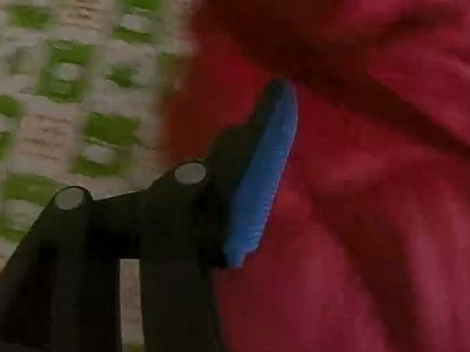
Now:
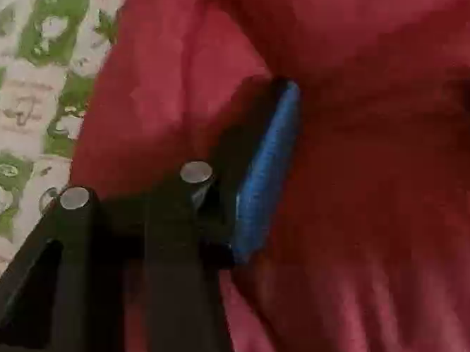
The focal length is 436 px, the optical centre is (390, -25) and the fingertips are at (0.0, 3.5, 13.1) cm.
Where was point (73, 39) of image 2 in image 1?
[86, 84]
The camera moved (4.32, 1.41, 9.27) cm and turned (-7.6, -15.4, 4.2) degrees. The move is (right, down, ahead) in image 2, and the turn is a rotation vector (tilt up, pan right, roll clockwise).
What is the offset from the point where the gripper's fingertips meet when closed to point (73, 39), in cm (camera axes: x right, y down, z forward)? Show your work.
In image 1: (86, 84)
Lens distortion: significant, but it mostly cancels in the depth
Corrected for the turn = (86, 84) rotated by (7.6, 15.4, -4.2) degrees = (246, 29)
Disparity in x = 246 - 73 = 173 px
Pixels from centre = 246 - 390 = -144 px
Depth = (focal length * move right - pixels from centre * move ahead) / disparity = (436 * 4.32 - (-144) * 9.27) / 173 = (1883.52 - (-1334.88)) / 173 = 3218.4 / 173 = 18.6 cm
Right of the camera: about -17.0 cm
Down from the camera: about 3.4 cm
Offset = (right, down, depth) - fingertips = (-17.0, 3.4, 18.6) - (0.0, 3.5, 13.1) = (-17.0, -0.1, 5.5) cm
Is that point where the fingertips would close? no
